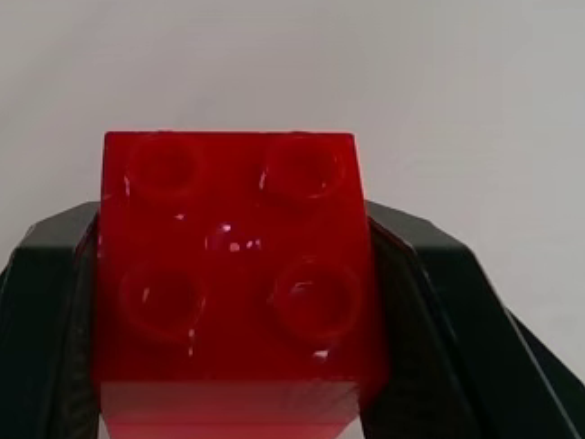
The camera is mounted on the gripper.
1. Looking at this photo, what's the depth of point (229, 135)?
The depth is 8.6 cm.
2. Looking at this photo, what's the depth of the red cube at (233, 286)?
The depth is 7.9 cm.
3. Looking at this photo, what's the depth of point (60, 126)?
The depth is 14.5 cm.
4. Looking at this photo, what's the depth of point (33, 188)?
The depth is 13.7 cm.
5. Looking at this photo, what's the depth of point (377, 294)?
The depth is 8.2 cm.
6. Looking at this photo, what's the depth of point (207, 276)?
The depth is 7.9 cm.
